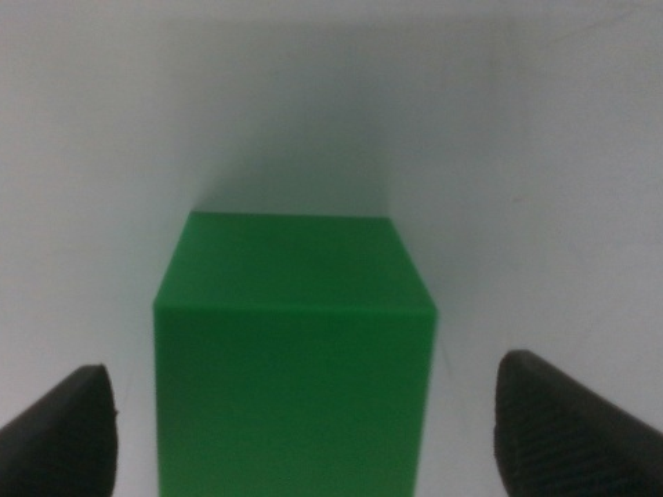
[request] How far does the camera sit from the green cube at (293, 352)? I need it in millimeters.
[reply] Approximately 111 mm.
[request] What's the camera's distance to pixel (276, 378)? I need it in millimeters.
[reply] It's about 113 mm away.
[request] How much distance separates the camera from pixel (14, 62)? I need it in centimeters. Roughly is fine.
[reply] About 14 cm.
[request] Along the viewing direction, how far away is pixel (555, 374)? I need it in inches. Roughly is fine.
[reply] 4 in from the camera.
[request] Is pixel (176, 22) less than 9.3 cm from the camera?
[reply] no
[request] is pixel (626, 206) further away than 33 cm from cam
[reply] no
